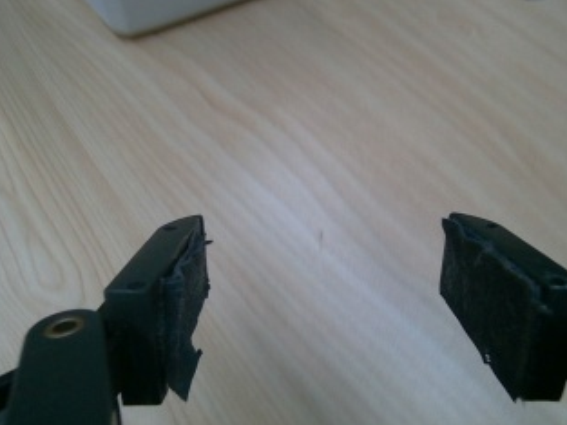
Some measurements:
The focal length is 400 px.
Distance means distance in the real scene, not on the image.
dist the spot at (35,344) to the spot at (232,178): 5.8 inches.
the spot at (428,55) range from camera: 10.5 inches.
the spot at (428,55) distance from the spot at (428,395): 8.4 inches.
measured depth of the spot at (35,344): 2.4 inches.
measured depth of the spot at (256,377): 6.3 inches.
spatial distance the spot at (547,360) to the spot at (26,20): 12.0 inches.
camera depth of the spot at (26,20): 9.6 inches.
